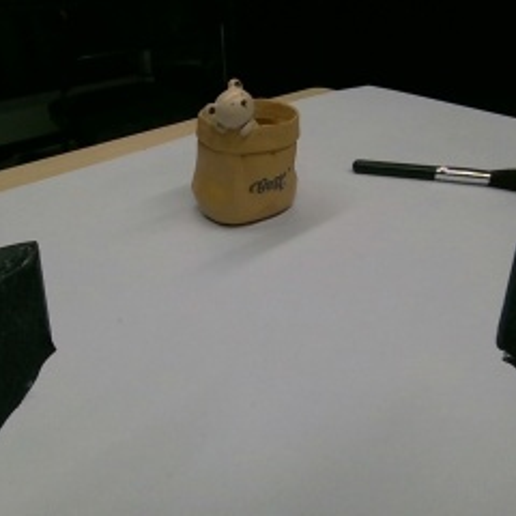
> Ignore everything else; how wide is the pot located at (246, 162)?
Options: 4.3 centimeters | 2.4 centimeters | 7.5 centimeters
7.5 centimeters
